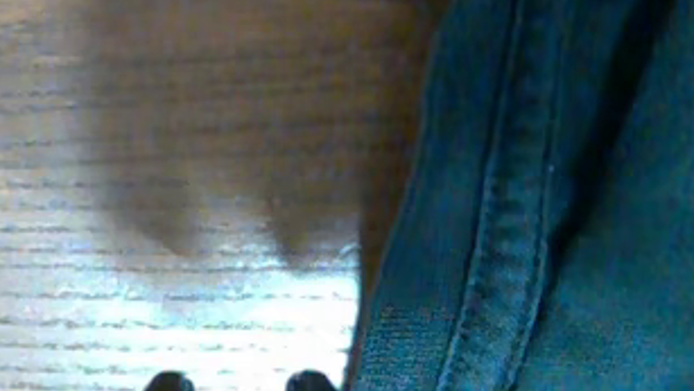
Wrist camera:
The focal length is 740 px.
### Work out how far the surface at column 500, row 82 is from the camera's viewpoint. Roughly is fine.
11cm.

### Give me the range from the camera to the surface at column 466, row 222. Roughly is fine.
11cm.

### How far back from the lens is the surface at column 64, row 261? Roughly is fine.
12cm.

